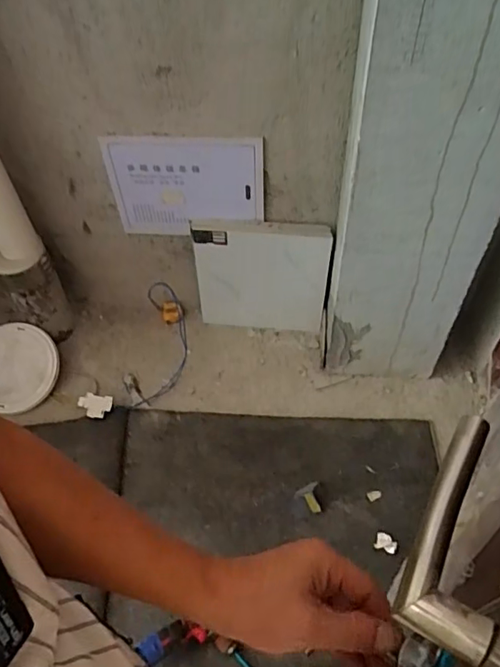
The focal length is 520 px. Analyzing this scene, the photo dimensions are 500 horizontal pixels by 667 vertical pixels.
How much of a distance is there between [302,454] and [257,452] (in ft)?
0.425

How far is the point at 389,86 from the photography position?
2.987 ft

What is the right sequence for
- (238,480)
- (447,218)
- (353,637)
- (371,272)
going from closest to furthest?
(353,637)
(447,218)
(371,272)
(238,480)

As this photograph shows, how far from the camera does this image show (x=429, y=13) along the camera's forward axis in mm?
855

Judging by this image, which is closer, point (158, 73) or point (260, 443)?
point (158, 73)

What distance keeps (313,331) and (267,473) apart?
48.8 centimetres

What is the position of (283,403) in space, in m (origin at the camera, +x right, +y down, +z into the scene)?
(0.101, 0.213, 1.562)

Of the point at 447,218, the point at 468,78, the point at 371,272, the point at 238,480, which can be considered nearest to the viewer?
the point at 468,78

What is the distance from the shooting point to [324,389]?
157.2cm

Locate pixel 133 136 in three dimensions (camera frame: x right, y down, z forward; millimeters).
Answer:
(-287, -483, 1266)

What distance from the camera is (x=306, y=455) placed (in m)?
1.474

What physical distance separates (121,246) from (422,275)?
2.975 feet

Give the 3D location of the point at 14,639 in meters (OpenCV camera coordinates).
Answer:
(-0.102, 0.133, 0.223)

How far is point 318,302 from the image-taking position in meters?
1.605

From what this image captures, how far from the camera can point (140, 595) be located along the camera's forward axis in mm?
356

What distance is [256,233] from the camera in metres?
1.462

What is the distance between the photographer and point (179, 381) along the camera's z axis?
1583 millimetres

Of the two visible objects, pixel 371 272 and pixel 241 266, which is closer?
pixel 371 272

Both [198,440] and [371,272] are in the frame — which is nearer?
[371,272]

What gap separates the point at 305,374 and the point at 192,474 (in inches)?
17.97

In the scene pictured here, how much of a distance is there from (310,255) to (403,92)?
61.0 cm

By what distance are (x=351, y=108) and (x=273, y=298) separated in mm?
603

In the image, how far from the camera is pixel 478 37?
86.3 centimetres
